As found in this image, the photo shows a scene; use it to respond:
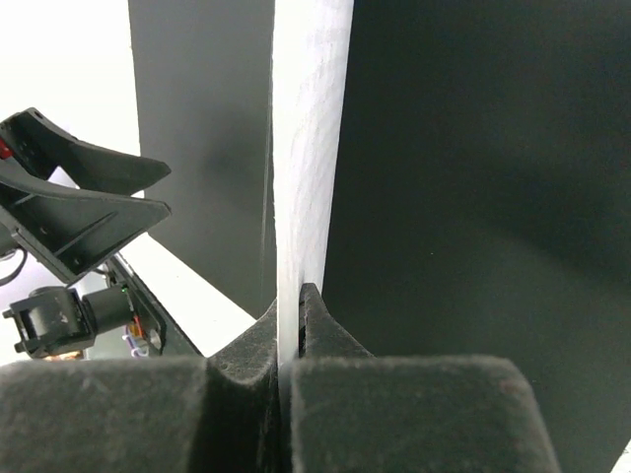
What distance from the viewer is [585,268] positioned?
165 mm

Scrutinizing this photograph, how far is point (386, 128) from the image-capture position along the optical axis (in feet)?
0.712

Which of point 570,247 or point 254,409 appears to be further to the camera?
point 570,247

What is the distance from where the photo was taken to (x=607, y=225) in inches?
6.14

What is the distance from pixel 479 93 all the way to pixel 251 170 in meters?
0.186

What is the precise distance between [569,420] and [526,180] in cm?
11.8

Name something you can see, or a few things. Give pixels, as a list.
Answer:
- file [311,148]

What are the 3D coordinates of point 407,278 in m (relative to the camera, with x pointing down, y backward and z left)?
(0.023, -0.231, -0.053)

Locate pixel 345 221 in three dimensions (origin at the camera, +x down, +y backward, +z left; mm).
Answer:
(-12, -255, -18)

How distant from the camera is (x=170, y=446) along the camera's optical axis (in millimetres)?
30

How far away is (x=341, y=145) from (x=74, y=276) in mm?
209

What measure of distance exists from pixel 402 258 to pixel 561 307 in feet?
0.278

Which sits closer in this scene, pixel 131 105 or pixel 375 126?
pixel 375 126

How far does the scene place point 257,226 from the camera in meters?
0.324

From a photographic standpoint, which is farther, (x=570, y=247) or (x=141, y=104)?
(x=141, y=104)

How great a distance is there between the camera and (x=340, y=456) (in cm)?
2.9

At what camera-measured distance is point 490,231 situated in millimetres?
190

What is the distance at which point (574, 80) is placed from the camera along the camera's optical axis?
153 mm
